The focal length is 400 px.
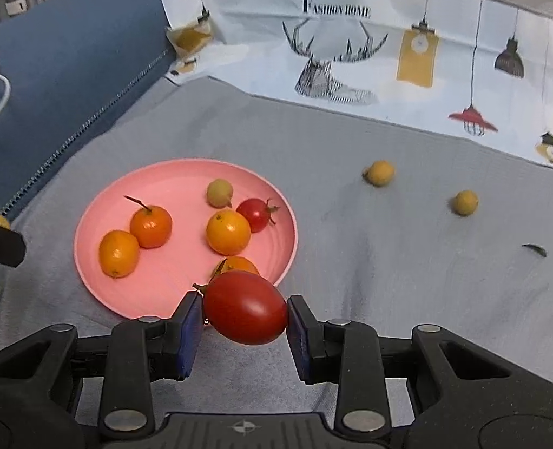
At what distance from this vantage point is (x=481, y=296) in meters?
0.335

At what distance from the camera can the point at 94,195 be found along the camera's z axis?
38.5 centimetres

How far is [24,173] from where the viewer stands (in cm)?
35.3

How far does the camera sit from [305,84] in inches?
23.01

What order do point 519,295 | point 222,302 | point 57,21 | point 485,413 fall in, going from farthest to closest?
point 57,21, point 519,295, point 222,302, point 485,413

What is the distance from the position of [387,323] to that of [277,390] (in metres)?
0.104

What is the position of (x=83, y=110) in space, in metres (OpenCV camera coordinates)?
(-0.231, -0.136, 0.433)

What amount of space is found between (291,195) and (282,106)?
177mm

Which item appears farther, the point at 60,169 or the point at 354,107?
the point at 354,107

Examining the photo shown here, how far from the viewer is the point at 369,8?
57.3cm

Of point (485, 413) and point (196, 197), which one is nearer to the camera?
point (485, 413)

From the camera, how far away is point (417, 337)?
3.51 inches

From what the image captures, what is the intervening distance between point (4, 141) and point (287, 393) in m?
0.336

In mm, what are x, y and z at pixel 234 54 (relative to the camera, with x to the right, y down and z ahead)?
(-69, -286, 638)

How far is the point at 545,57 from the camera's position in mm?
540

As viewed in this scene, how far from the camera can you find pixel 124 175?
412 mm

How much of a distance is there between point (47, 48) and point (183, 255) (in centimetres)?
28.6

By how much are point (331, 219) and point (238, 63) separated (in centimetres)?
35.2

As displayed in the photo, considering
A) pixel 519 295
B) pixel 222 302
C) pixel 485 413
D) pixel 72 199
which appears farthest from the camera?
pixel 72 199

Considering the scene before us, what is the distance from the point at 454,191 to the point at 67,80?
46.2cm

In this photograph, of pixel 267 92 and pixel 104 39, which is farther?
pixel 267 92

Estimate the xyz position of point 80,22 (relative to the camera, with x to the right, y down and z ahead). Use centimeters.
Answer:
(-24.6, -25.7, 42.6)

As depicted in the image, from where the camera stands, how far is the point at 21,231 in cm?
32.6
